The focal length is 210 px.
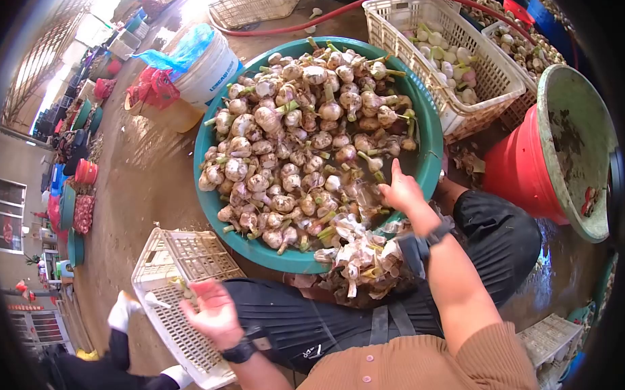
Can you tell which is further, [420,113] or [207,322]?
[420,113]

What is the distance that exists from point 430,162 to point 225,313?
1.779ft

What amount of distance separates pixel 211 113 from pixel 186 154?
19.67 inches

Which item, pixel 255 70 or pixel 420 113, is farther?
pixel 255 70

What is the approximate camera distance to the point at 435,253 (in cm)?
28.9

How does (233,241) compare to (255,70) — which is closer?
(233,241)

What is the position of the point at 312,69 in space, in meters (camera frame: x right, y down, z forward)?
(0.003, -0.319, 0.460)

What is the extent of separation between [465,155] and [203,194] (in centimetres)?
92.3

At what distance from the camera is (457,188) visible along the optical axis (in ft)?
1.501

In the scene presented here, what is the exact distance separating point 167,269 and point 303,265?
27.01 inches

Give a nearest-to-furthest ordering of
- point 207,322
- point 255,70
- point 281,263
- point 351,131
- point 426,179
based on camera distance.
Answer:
point 207,322
point 426,179
point 281,263
point 351,131
point 255,70

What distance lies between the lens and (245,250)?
0.517 metres

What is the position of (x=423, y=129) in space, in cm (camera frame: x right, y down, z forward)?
(30.2, -17.8, 48.8)

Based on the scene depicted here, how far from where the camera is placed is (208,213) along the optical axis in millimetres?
566

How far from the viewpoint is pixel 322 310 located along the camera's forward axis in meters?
0.409

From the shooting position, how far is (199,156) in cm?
62.1

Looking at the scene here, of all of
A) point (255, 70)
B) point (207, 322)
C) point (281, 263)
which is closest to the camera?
point (207, 322)

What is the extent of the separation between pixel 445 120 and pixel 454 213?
0.263 meters

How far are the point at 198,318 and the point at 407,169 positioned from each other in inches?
23.17

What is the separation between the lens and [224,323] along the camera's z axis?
0.893 ft

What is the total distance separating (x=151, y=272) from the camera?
0.630m

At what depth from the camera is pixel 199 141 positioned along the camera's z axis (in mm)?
623

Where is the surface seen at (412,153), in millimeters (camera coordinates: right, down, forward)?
(272, -114, 517)
